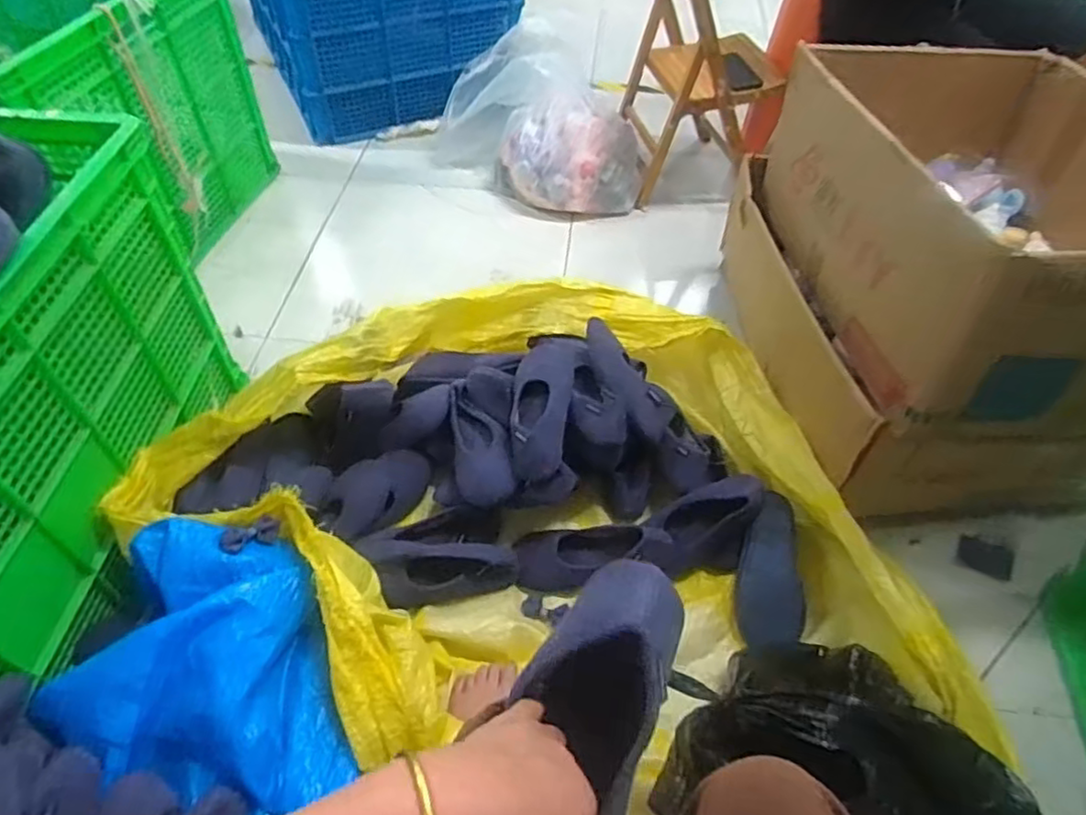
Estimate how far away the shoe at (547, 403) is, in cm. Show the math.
Edge pixels: (549, 338), (530, 485)
Actual size across the line of sight ≈ 24.4 cm
Size in pixels = √((549 − 530)² + (485 − 338)²) = 148 px
Focal length ≈ 690 px
Distance from the camera = focal length × actual size / size in pixels = 690 × 24.4 / 148 = 113.8 cm
